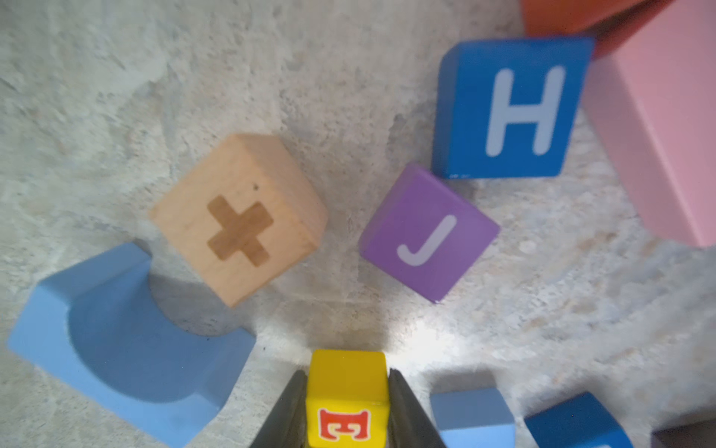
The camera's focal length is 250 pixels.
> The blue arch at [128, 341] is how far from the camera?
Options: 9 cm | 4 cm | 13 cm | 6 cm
9 cm
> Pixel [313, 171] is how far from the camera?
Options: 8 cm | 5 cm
8 cm
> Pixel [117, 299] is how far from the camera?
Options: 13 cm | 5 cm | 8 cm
8 cm
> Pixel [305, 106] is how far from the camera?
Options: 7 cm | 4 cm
7 cm
